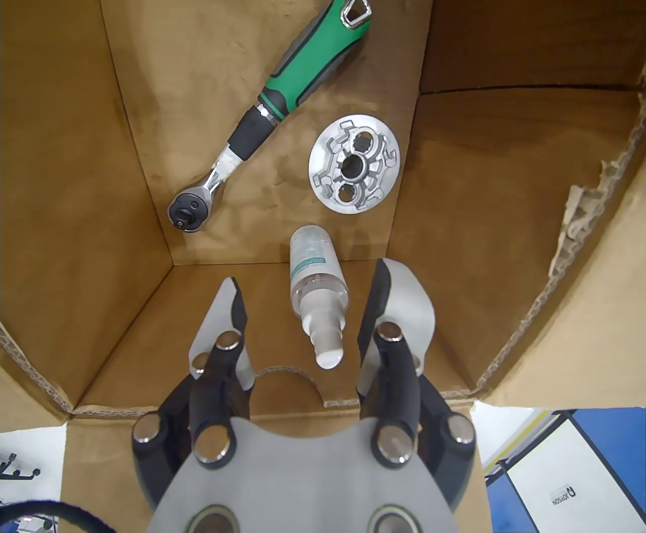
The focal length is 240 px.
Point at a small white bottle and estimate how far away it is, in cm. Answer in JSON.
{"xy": [317, 283], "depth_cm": 14.7}
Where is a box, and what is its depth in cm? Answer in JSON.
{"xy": [505, 108], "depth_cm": 10.6}
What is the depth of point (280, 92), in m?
0.154
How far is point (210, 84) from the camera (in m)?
0.164
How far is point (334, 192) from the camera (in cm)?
16.0
